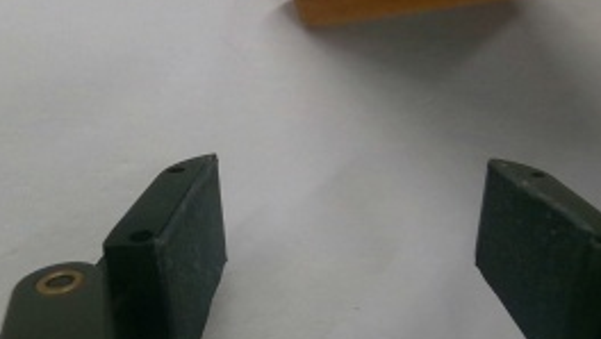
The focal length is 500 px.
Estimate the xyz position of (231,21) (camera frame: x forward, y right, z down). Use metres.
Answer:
(0.165, -0.022, -0.048)

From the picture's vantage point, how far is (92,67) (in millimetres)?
141

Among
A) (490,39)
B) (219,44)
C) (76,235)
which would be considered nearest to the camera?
(76,235)

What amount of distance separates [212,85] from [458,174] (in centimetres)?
8.0

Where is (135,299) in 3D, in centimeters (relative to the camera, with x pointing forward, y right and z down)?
(7.3, -2.4, 1.9)

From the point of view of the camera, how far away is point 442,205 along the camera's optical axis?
0.480ft

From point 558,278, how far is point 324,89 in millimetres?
100

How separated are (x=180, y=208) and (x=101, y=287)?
19 mm

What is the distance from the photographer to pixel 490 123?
17.2cm

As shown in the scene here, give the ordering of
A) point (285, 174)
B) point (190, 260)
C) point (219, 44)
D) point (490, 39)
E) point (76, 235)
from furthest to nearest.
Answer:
point (490, 39) > point (219, 44) > point (285, 174) > point (76, 235) > point (190, 260)

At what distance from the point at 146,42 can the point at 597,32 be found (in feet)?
0.640

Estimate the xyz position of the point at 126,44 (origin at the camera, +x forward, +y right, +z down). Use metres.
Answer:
(0.148, -0.050, -0.036)

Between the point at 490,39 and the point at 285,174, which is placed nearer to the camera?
the point at 285,174

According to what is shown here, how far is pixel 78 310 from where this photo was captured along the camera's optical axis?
2.52 inches

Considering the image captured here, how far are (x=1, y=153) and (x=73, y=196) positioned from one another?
0.067 ft

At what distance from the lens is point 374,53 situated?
17.5cm

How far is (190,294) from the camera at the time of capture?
0.082 metres

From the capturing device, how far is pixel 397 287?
0.127 metres

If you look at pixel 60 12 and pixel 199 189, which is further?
pixel 60 12

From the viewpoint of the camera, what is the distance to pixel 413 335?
4.76 inches

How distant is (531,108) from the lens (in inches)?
7.19

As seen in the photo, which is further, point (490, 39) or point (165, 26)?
point (490, 39)

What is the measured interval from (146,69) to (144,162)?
0.105ft
